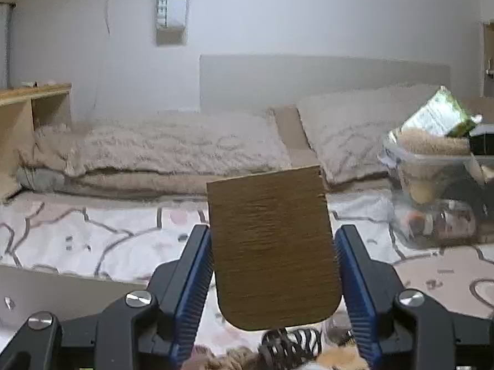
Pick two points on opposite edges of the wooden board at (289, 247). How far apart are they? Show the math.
Physical span ≈ 4.0 cm
Edges: (214, 259), (332, 241)
Span in pixels = √((332 − 214)² + (259 − 241)²) = 119 px
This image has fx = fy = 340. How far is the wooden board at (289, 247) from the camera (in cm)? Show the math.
Distance from the camera = focal length × physical span ÷ span in pixels = 340 × 4.0 ÷ 119 = 11.4 cm
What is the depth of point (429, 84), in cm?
146.9
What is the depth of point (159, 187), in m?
0.897
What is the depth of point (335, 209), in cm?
81.4
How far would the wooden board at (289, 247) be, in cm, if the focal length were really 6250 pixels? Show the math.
Distance from the camera = focal length × physical span ÷ span in pixels = 6250 × 4.0 ÷ 119 = 210.1 cm
